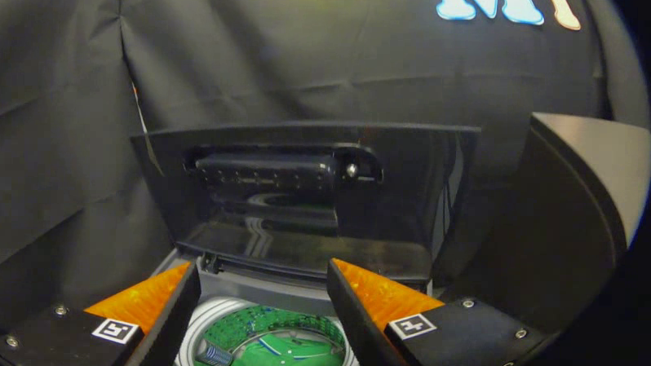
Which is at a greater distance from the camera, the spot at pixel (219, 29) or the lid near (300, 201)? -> The spot at pixel (219, 29), by depth.
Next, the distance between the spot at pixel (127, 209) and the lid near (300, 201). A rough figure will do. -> About 597 mm apart.
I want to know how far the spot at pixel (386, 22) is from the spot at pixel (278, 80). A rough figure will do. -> Close to 335 mm.
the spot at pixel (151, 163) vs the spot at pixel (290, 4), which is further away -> That would be the spot at pixel (290, 4).
